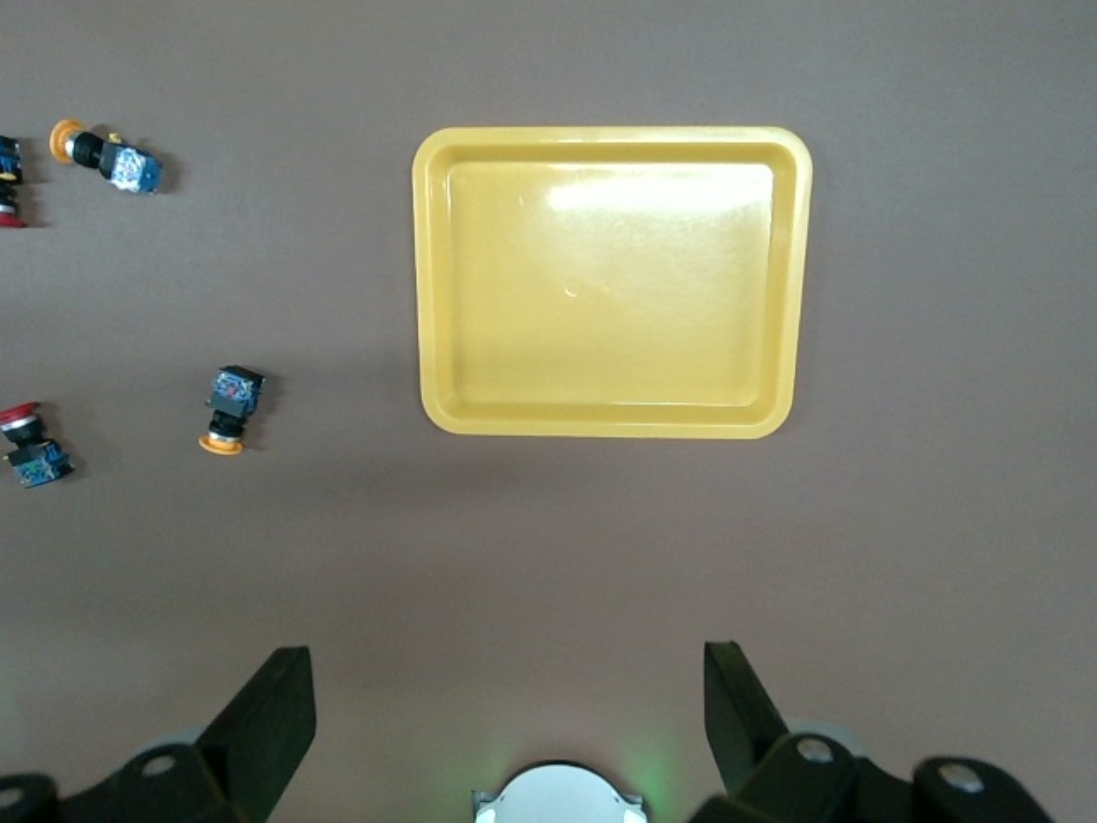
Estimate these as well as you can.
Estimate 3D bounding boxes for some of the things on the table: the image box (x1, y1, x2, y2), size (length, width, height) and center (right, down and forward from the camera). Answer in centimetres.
yellow plastic tray: [413, 127, 811, 439], [32.7, 26.1, 2.7], [5.1, -10.9, 58.4] cm
small toy figure: [199, 365, 266, 456], [8.4, 4.1, 3.0], [-29.8, -0.3, 63.0] cm

